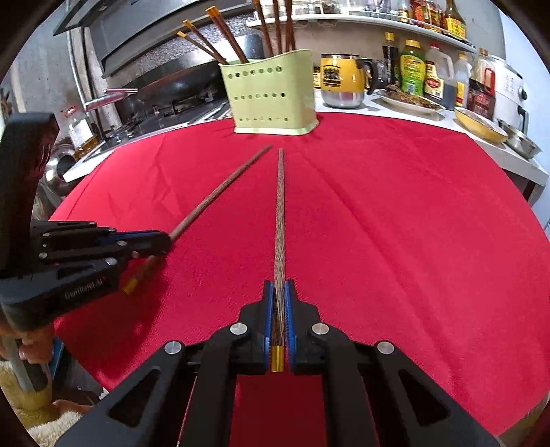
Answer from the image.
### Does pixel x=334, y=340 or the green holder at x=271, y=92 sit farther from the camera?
green holder at x=271, y=92

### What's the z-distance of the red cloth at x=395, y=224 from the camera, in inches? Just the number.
6

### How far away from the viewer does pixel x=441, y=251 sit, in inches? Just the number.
5

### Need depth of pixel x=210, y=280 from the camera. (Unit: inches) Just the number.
6

